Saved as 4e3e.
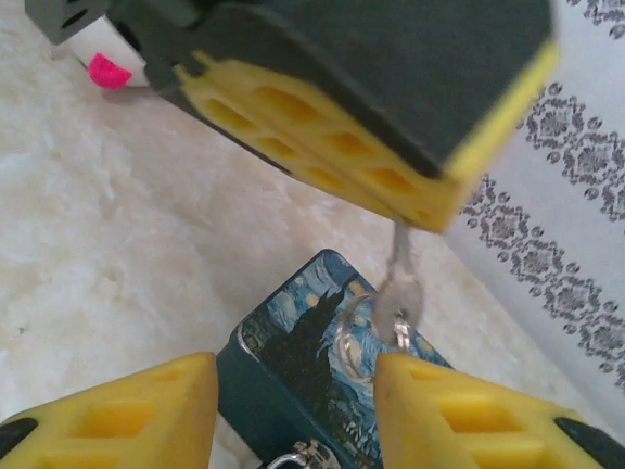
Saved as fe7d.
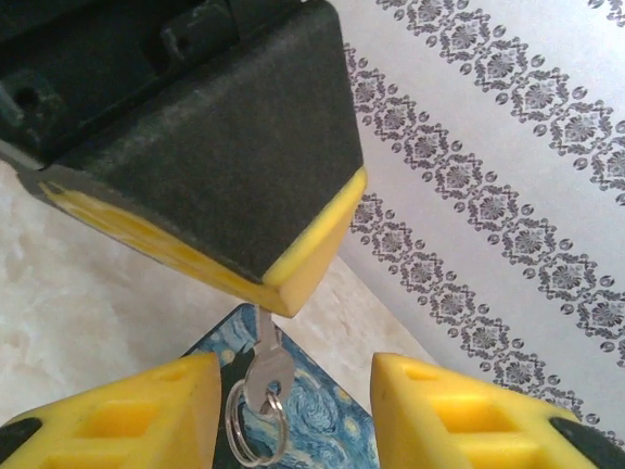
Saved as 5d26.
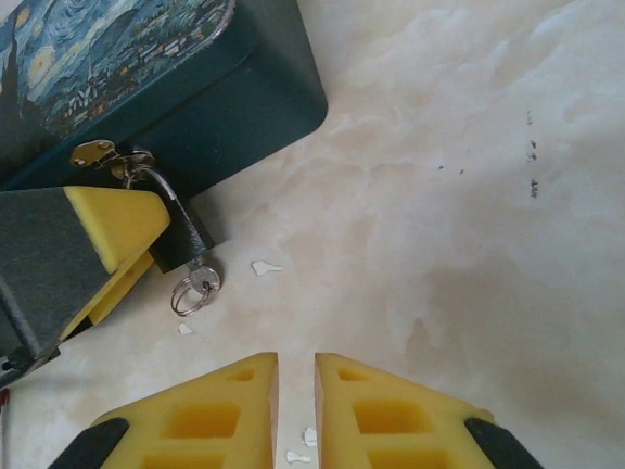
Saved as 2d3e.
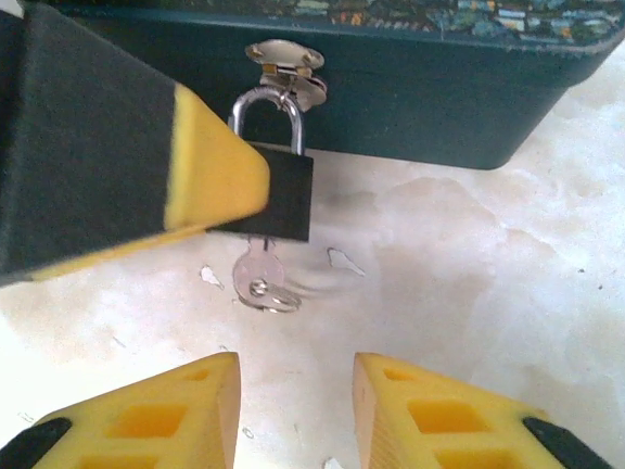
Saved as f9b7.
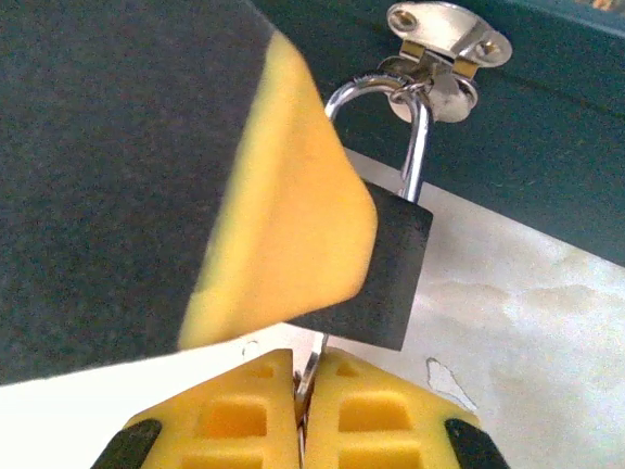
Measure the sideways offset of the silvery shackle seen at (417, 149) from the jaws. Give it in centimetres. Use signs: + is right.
2.4
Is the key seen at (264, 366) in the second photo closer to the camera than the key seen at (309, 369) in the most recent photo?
No.
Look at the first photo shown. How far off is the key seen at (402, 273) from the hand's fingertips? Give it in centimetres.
3.2
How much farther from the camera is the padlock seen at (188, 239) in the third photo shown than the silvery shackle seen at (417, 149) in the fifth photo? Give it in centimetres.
11.1
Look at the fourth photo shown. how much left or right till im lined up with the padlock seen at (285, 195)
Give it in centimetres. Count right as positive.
-0.3
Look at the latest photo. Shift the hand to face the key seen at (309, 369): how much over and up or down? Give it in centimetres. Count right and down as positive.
(0.2, -1.1)
